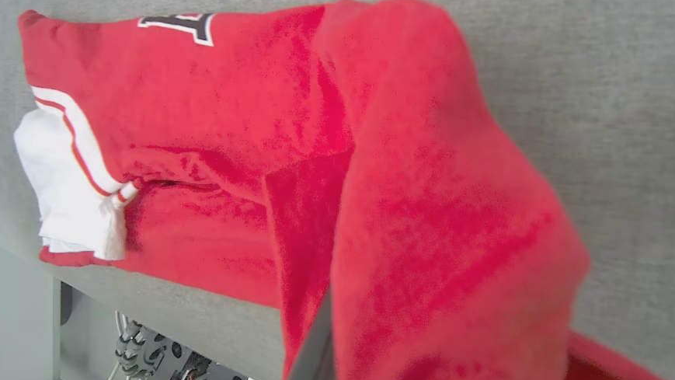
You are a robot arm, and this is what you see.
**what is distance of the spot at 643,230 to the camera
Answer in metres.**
About 0.113 metres.

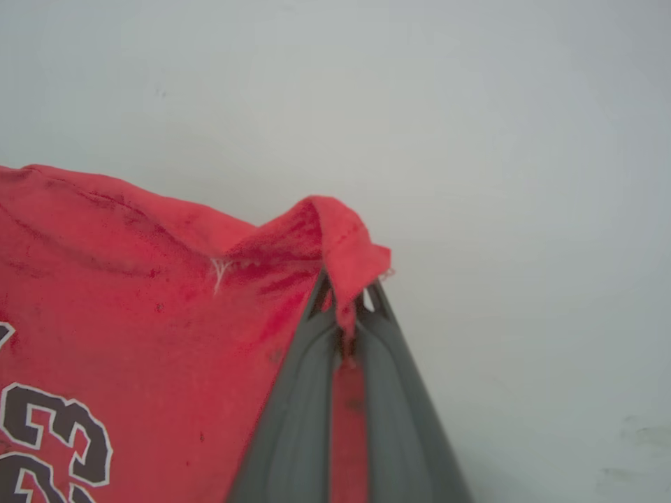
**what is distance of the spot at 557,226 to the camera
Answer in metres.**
About 0.328 metres.

